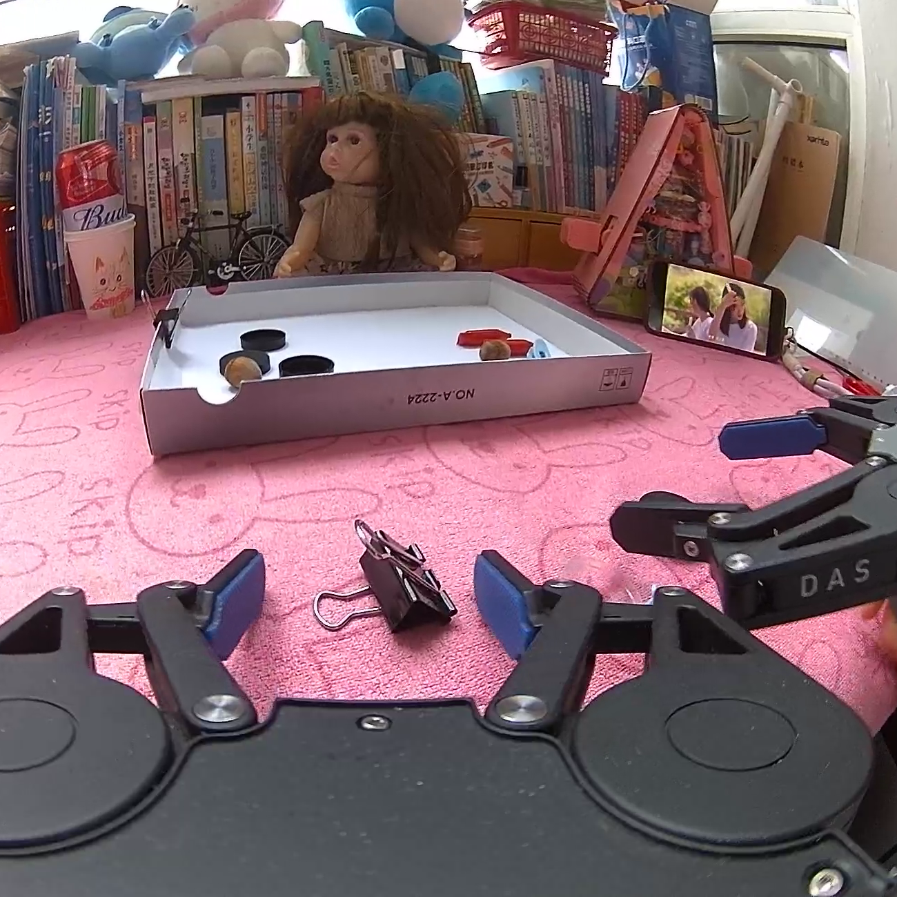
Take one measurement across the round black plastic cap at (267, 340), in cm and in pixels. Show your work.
True span ≈ 3.3 cm
Opposite edges: (240, 340), (286, 340)
Span in pixels = 286 - 240 = 46 px
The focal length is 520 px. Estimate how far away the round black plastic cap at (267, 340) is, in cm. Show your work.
Depth = focal length × true span / span in pixels = 520 × 3.3 / 46 = 37.3 cm
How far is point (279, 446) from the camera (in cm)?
24.8
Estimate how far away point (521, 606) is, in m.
0.105
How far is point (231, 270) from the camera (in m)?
0.545
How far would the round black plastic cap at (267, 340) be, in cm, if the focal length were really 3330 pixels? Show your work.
Depth = focal length × true span / span in pixels = 3330 × 3.3 / 46 = 238.9 cm
